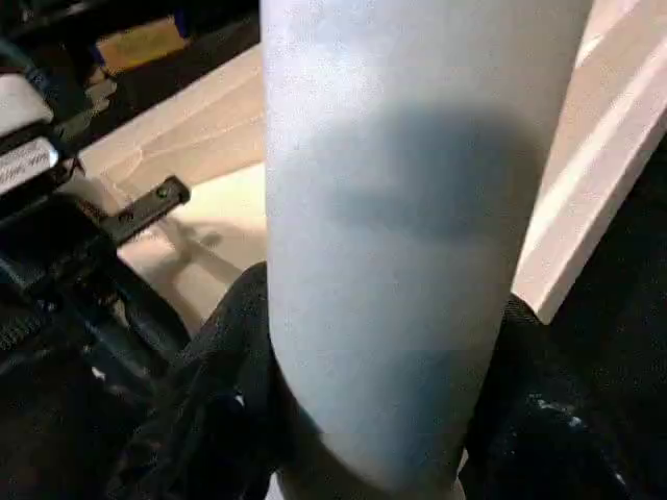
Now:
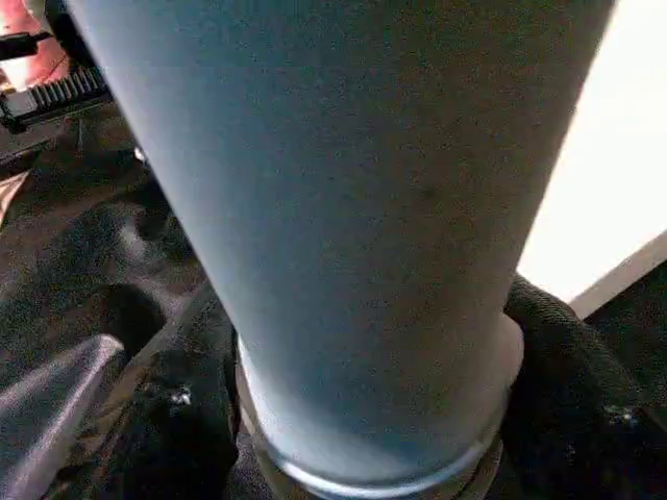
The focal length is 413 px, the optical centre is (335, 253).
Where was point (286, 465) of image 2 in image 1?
out of view
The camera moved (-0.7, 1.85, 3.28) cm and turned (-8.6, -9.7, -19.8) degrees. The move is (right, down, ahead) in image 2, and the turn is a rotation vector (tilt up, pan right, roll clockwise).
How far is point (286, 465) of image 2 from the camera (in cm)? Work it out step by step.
Same point in image 1: out of view, so can't triangulate
Depth by eye ≈ 7.8 cm
